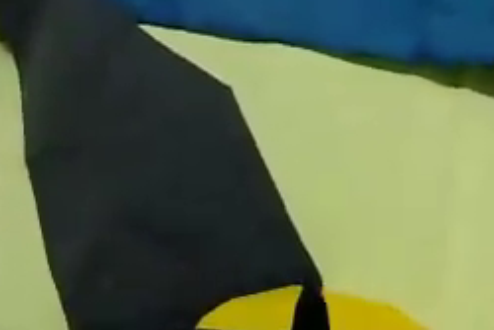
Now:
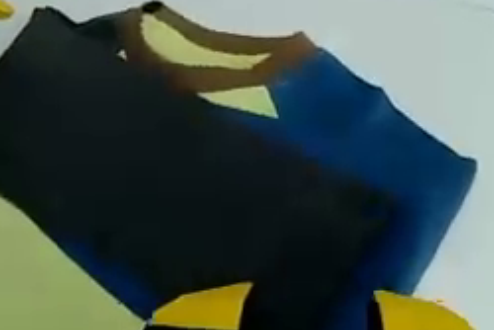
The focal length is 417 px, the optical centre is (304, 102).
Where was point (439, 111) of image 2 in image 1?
out of view
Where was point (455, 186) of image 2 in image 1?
out of view
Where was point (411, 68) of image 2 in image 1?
out of view
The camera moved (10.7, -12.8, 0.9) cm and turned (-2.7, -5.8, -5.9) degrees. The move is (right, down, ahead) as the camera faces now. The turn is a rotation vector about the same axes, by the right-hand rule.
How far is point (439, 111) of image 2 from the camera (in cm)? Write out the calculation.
Match in image 1: out of view, so can't triangulate
Depth ≈ 22.6 cm
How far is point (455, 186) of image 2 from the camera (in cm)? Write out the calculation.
Match in image 1: out of view, so can't triangulate
Depth ≈ 19.0 cm
